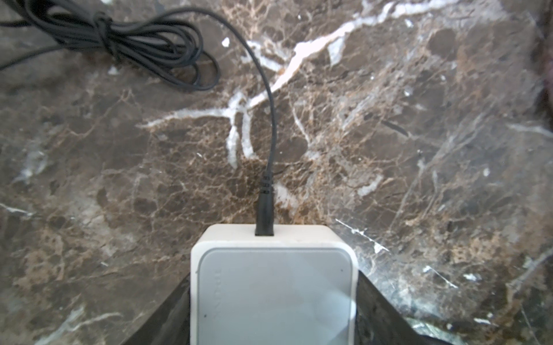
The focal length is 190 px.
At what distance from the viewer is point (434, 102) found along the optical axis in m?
0.10

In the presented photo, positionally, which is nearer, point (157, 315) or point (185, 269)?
point (157, 315)

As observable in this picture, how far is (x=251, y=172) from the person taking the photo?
0.325 feet

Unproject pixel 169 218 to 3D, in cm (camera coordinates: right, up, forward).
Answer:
(-5.3, -2.2, 9.7)

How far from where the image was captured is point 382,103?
10.2 centimetres

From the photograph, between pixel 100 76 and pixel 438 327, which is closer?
pixel 100 76

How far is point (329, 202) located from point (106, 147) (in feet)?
0.37

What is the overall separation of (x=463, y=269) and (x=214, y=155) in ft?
0.50

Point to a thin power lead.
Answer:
[265, 214]

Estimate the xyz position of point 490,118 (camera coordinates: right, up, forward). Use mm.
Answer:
(120, 28, 107)

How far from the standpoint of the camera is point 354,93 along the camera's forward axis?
101 millimetres

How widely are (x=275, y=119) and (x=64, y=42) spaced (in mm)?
102

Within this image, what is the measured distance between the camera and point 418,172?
0.346 ft

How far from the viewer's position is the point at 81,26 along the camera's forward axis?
8.6 centimetres

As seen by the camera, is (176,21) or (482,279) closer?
(176,21)

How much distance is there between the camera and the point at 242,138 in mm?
98

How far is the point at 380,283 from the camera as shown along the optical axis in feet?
0.35

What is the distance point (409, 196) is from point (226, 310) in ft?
0.34
